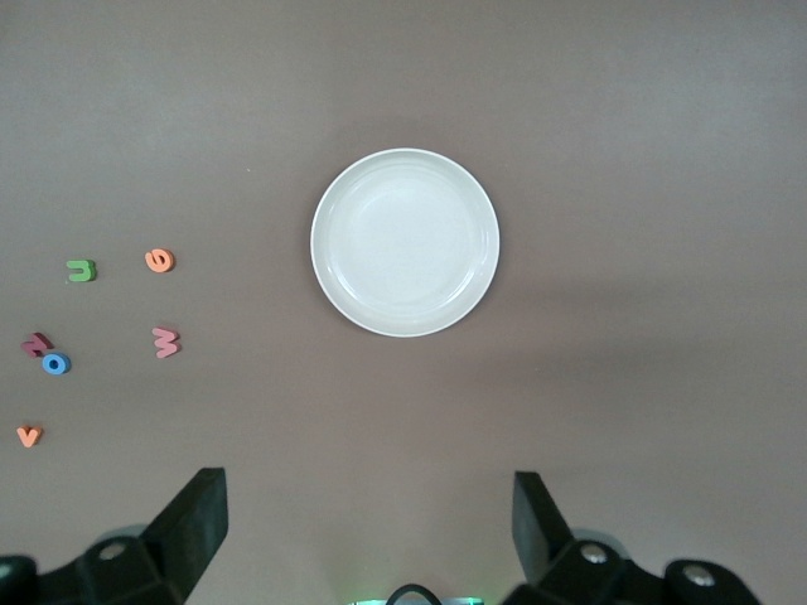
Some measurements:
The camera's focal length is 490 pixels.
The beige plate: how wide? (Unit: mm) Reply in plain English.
Approximately 199 millimeters.
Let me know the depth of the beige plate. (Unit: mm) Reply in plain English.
Depth: 532 millimeters.
